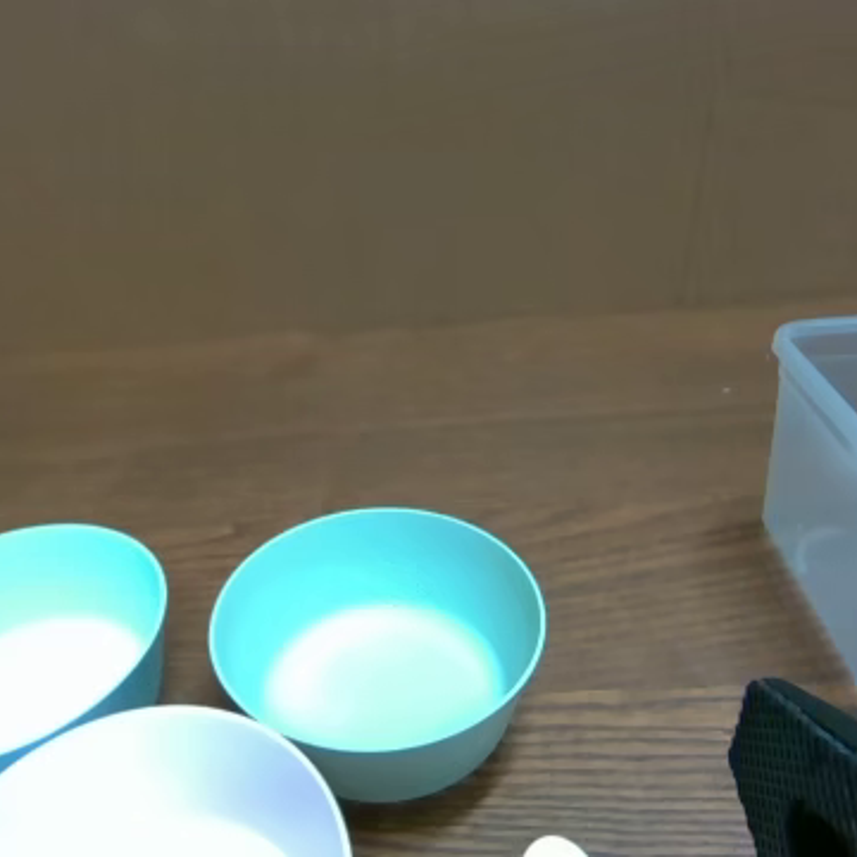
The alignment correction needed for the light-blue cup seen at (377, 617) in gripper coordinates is 6 millimetres to the right and 146 millimetres down.
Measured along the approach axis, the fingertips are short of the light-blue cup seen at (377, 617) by 192 millimetres.
